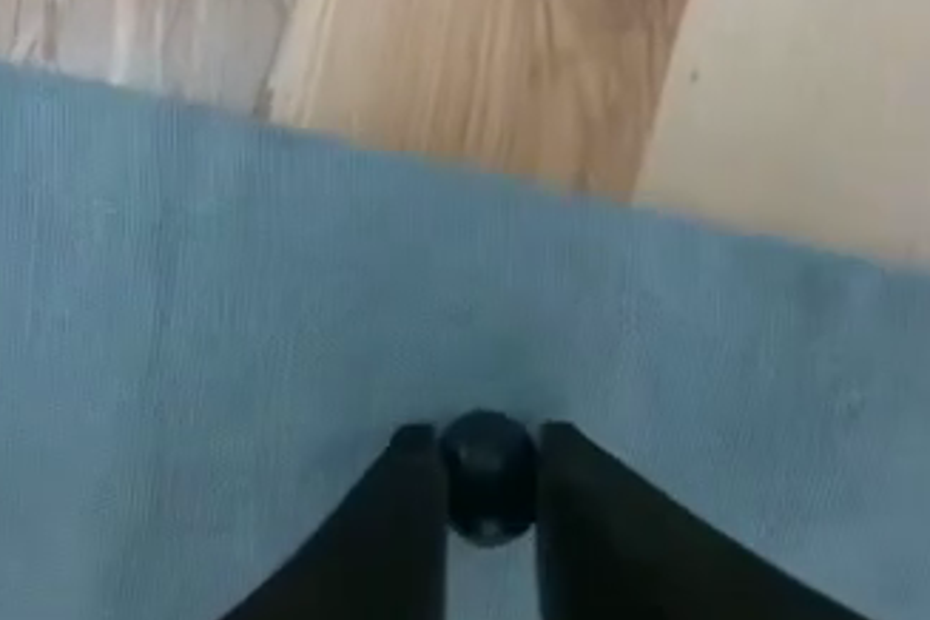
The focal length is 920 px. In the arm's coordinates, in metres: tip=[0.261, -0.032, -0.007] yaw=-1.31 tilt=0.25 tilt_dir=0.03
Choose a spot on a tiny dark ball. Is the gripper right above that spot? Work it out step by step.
Tiny dark ball: pixel (482, 470)
Spot straight below the gripper: (484, 468)
Error right in the image ≈ -0.001 m
Error up in the image ≈ 0.001 m
Image right, in the arm's axes = (cos(yaw), sin(yaw)) = (cos(-1.31), sin(-1.31)) = (0.258, -0.966)
Image up, in the arm's axes = (-sin(yaw), cos(yaw)) = (0.966, 0.258)
Move = error right × image right + error up × image up = -0.001 × (0.258, -0.966) + 0.001 × (0.966, 0.258) = (0.001, 0.001) m
New position = tip + move = (0.261, -0.032) + (0.001, 0.001) = (0.262, -0.031) m
Distance to move = √(0.001² + 0.001²) = 0.001 m
Lined up (within 0.02 m)? 0.001 < 0.02, so yes
